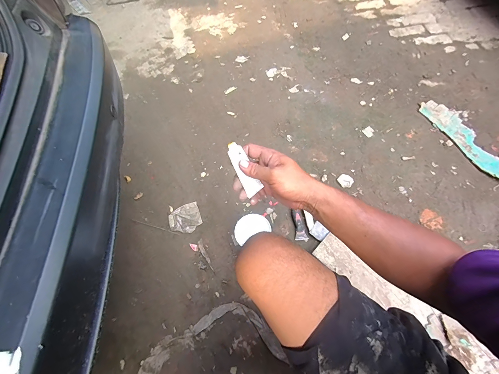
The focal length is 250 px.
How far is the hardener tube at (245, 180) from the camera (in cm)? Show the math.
Edges: (231, 142), (256, 193)
Physical size ≈ 9.6 cm
Size in pixels = √((256 − 231)² + (193 − 142)²) = 57 px
Distance from the camera = focal length × physical size / size in pixels = 250 × 9.6 / 57 = 42.1 cm
